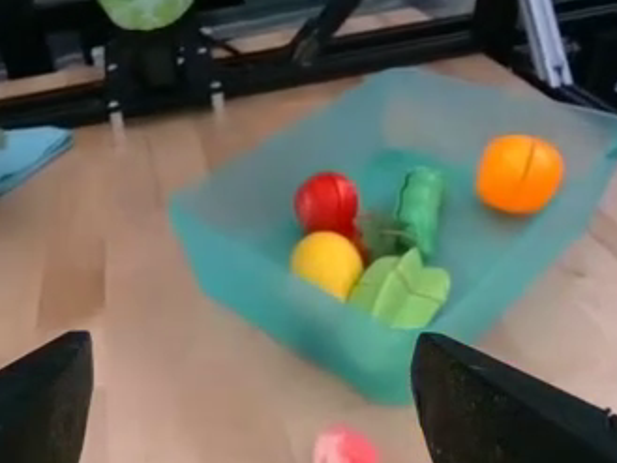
**Which is at less depth: the spot at x=527, y=315 or the spot at x=359, y=325?**
spot at x=359, y=325

**Calculate the distance from the spot at x=224, y=201 to the spot at x=359, y=325. Answer in millimeters. Leave out the unit.**
154

**Find the distance between the spot at x=527, y=315 and the spot at x=282, y=57. Answer in millimeters. Leave out the unit.**
404

